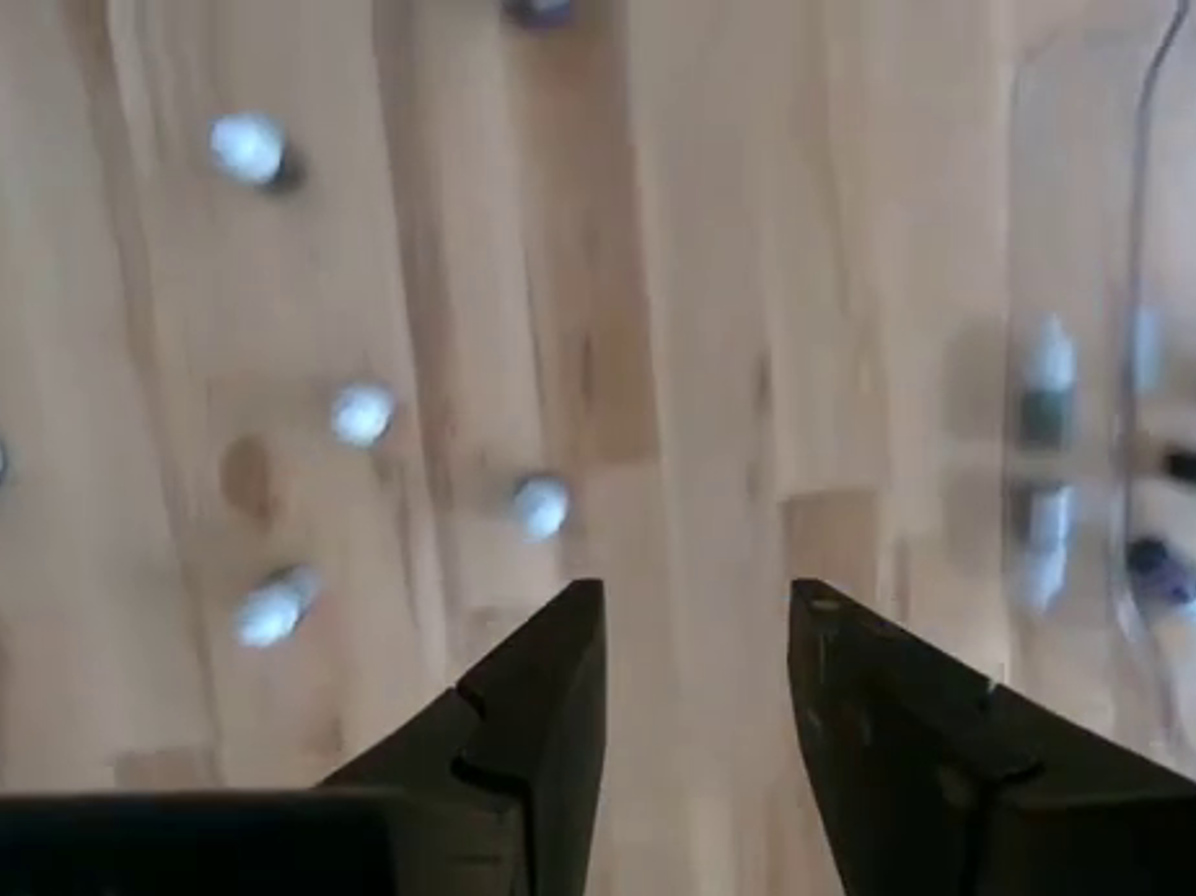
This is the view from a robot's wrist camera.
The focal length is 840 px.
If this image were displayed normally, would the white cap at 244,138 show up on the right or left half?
left
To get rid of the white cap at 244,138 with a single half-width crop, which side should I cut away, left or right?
left
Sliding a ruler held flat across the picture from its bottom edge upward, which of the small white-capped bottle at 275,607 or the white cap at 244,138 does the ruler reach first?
the small white-capped bottle
